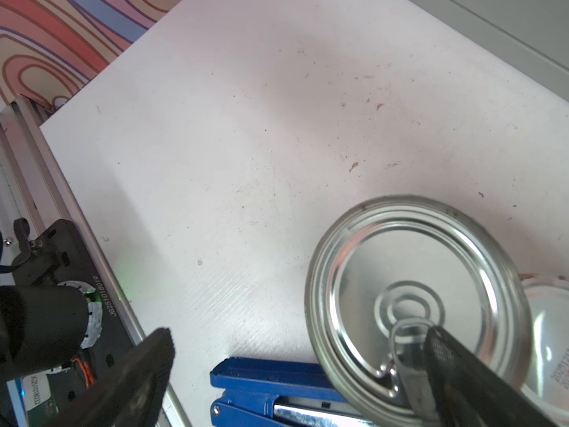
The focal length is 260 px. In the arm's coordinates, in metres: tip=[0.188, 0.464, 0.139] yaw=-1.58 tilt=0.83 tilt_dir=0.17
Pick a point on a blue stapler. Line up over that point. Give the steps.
Blue stapler: at (275, 388)
Where the gripper would land: (303, 334)
Error right in the picture ≈ -0.032 m
Error up in the picture ≈ -0.040 m
Picture right, in the arm's axes = (cos(yaw), sin(yaw)) = (cos(-1.58), sin(-1.58)) = (-0.009, -1.000)
Picture up, in the arm's axes = (-sin(yaw), cos(yaw)) = (1.000, -0.009)
Move = error right × picture right + error up × picture up = -0.032 × (-0.009, -1.000) + (-0.040) × (1.000, -0.009) = (-0.040, 0.032) m
Target = tip + move = (0.188, 0.464) + (-0.040, 0.032) = (0.148, 0.496) m
Length of the move = √((-0.040)² + 0.032²) = 0.051 m
Lined up before the move (within 0.02 m)? 0.051 ≥ 0.02, so no
